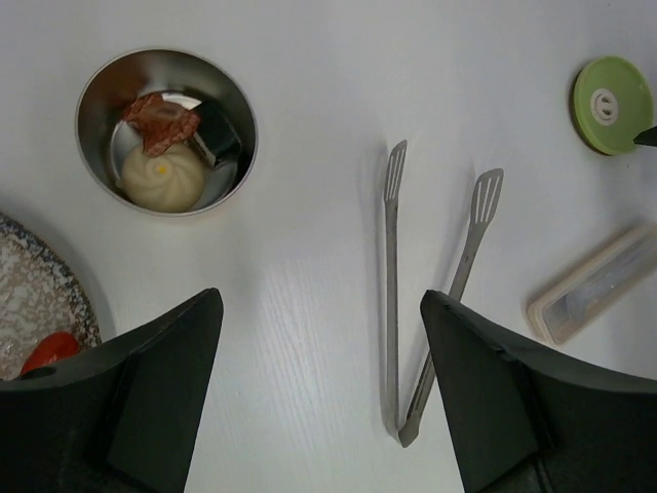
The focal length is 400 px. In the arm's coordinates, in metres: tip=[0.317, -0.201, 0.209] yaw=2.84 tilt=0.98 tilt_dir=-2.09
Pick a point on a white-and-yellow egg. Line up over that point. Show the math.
White-and-yellow egg: pixel (164, 177)
Where the gripper would land: (254, 289)
Error right in the image ~ -0.071 m
Error up in the image ~ 0.080 m
Image right, in the arm's axes = (cos(yaw), sin(yaw)) = (cos(2.84), sin(2.84)) = (-0.955, 0.297)
Image up, in the arm's axes = (-sin(yaw), cos(yaw)) = (-0.297, -0.955)
Move = error right * image right + error up * image up = -0.071 * (-0.955, 0.297) + 0.080 * (-0.297, -0.955) = (0.044, -0.097) m
New position = tip + move = (0.317, -0.201) + (0.044, -0.097) = (0.361, -0.298) m
Length of the move = sqrt(0.044**2 + (-0.097)**2) = 0.107 m
Lined up before the move (within 0.02 m)? 0.107 >= 0.02, so no
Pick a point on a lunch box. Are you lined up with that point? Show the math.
Lunch box: pixel (595, 286)
Where the gripper would land: (254, 289)
Error right in the image ~ 0.363 m
Error up in the image ~ 0.005 m
Image right, in the arm's axes = (cos(yaw), sin(yaw)) = (cos(2.84), sin(2.84)) = (-0.955, 0.297)
Image up, in the arm's axes = (-sin(yaw), cos(yaw)) = (-0.297, -0.955)
Move = error right * image right + error up * image up = 0.363 * (-0.955, 0.297) + 0.005 * (-0.297, -0.955) = (-0.348, 0.103) m
New position = tip + move = (0.317, -0.201) + (-0.348, 0.103) = (-0.031, -0.098) m
Length of the move = sqrt((-0.348)**2 + 0.103**2) = 0.363 m
Lined up (within 0.02 m)? 0.363 >= 0.02, so no
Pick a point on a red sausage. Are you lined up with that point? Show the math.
Red sausage: pixel (49, 351)
Where the gripper would land: (254, 289)
Error right in the image ~ -0.139 m
Error up in the image ~ -0.042 m
Image right, in the arm's axes = (cos(yaw), sin(yaw)) = (cos(2.84), sin(2.84)) = (-0.955, 0.297)
Image up, in the arm's axes = (-sin(yaw), cos(yaw)) = (-0.297, -0.955)
Move = error right * image right + error up * image up = -0.139 * (-0.955, 0.297) + (-0.042) * (-0.297, -0.955) = (0.145, -0.001) m
New position = tip + move = (0.317, -0.201) + (0.145, -0.001) = (0.462, -0.202) m
Length of the move = sqrt(0.145**2 + (-0.001)**2) = 0.145 m
Lined up (within 0.02 m)? 0.145 >= 0.02, so no
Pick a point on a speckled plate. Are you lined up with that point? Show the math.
Speckled plate: pixel (41, 272)
Where the gripper would land: (254, 289)
Error right in the image ~ -0.153 m
Error up in the image ~ 0.011 m
Image right, in the arm's axes = (cos(yaw), sin(yaw)) = (cos(2.84), sin(2.84)) = (-0.955, 0.297)
Image up, in the arm's axes = (-sin(yaw), cos(yaw)) = (-0.297, -0.955)
Move = error right * image right + error up * image up = -0.153 * (-0.955, 0.297) + 0.011 * (-0.297, -0.955) = (0.143, -0.056) m
New position = tip + move = (0.317, -0.201) + (0.143, -0.056) = (0.460, -0.257) m
Length of the move = sqrt(0.143**2 + (-0.056)**2) = 0.154 m
Lined up (within 0.02 m)? 0.154 >= 0.02, so no
